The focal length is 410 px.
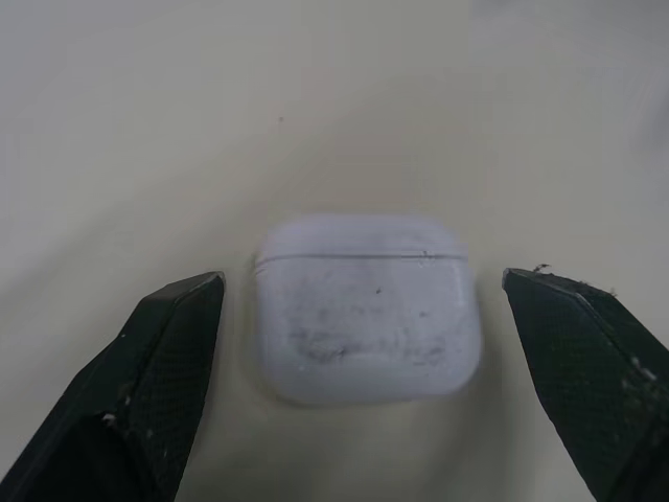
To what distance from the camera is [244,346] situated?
0.091 metres

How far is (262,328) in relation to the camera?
8.6cm

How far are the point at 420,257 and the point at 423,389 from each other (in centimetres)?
2.9

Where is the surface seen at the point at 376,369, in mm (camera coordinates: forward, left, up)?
(82, -9, -24)

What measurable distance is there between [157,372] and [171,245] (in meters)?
0.043

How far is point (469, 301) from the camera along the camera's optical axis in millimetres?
93

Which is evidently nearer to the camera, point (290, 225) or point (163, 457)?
point (163, 457)

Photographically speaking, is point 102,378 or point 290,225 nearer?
point 102,378

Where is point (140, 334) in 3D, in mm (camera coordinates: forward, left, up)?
(66, 32, -14)

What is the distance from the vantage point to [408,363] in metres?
0.083

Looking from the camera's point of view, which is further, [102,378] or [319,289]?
[319,289]

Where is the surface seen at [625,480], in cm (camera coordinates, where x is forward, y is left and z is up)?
(5.9, -4.5, -3.5)

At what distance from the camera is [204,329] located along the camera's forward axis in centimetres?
7.9

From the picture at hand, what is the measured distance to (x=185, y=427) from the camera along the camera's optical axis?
7.2 cm

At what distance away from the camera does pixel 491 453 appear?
0.298 feet

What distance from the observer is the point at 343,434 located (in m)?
0.087

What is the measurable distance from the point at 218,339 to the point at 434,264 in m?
0.052

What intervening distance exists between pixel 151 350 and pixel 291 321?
0.028 meters

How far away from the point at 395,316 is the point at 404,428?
27mm

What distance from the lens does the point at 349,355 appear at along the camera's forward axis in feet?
0.265
